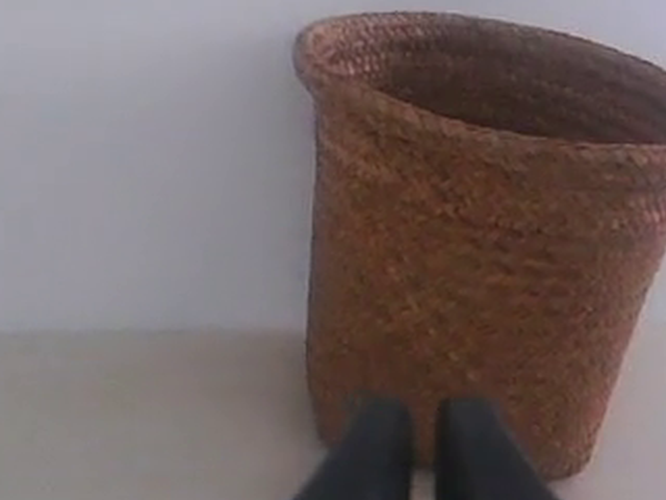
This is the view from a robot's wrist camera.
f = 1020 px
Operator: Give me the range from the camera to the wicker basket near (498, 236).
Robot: That's 518 millimeters.
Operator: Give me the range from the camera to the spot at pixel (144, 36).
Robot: That's 640 millimeters.
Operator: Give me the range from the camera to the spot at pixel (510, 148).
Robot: That's 480 millimeters.
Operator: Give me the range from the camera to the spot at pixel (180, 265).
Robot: That's 713 millimeters.
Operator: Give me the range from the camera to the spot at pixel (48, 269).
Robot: That's 695 millimeters.
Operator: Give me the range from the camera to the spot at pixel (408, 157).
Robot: That's 512 millimeters.
